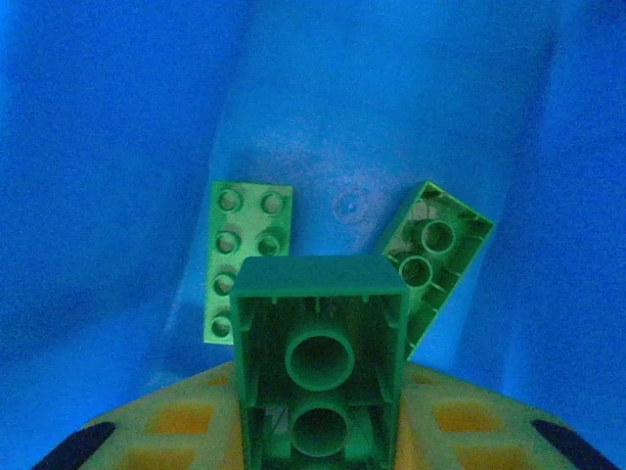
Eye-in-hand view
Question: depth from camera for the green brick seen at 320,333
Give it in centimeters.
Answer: 7.4 cm

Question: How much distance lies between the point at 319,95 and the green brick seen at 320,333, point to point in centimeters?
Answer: 11.9 cm

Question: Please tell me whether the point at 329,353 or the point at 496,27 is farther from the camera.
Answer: The point at 496,27

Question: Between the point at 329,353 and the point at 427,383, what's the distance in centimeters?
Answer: 2.1 cm

